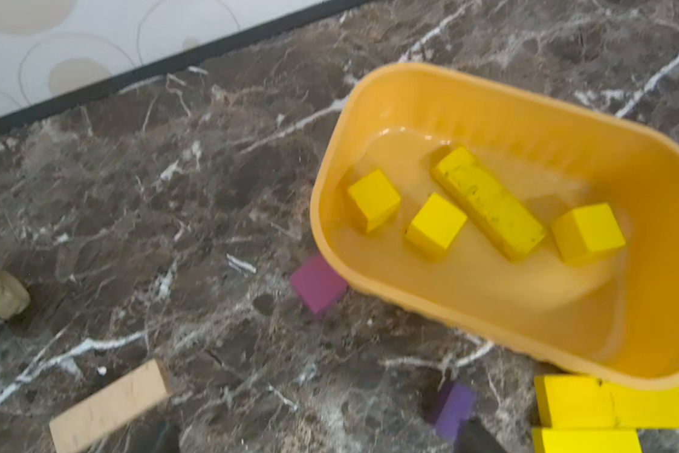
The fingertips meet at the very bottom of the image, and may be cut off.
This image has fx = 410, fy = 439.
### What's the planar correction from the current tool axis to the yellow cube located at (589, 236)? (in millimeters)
right: 189, down: 55

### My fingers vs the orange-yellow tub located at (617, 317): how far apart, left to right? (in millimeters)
right: 215

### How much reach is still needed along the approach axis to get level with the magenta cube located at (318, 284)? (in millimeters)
165

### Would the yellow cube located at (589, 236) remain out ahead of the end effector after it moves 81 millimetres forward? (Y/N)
Y

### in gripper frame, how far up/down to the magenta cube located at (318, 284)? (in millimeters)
down: 81

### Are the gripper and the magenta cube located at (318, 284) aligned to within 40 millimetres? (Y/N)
N

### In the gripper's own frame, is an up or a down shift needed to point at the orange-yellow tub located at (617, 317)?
down

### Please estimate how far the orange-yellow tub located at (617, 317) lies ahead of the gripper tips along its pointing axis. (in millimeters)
165

